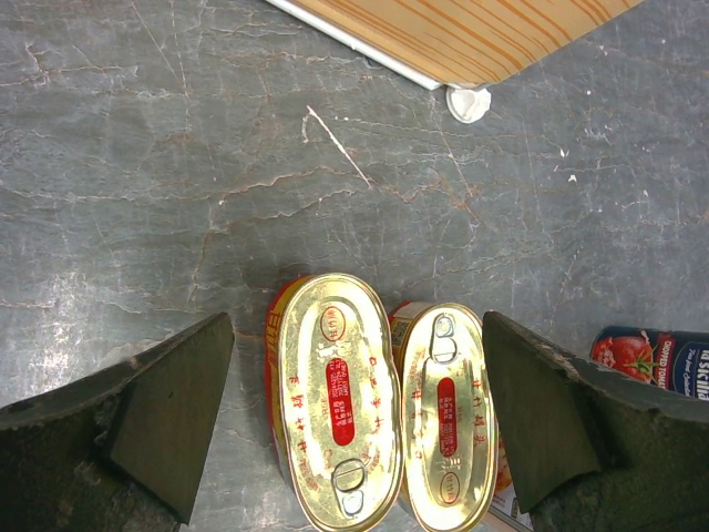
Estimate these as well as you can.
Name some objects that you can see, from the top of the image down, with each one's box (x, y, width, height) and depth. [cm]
wooden board: [294, 0, 347, 85]; 27.2 cm
white plastic cap: [446, 86, 46, 38]; 32.9 cm
gold oval tin can: [265, 274, 138, 258]; 24.1 cm
gold oval tin can: [390, 303, 109, 229]; 27.4 cm
chopped tomato can: [590, 326, 119, 75]; 32.3 cm

